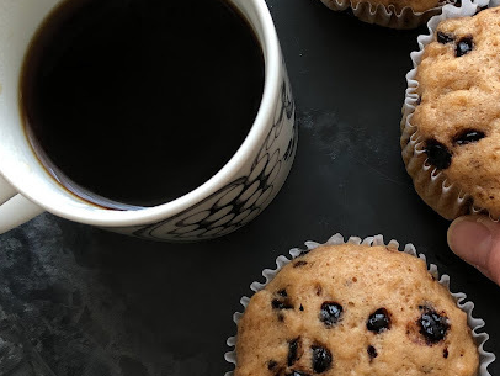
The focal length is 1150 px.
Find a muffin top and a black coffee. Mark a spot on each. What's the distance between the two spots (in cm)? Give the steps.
Muffin top: at (355, 367), depth ≈ 30.8 cm
Black coffee: at (139, 89), depth ≈ 31.1 cm
Difference in the image plane ≈ 9.5 cm
Depth difference = 31.1 - 30.8 = 0.3 cm
Distance = √(difference in the image plane² + depth difference²) = √(9.5² + 0.3²) = 9.5 cm
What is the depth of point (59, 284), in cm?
34.7
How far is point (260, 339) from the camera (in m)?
0.316
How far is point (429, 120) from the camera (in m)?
0.317
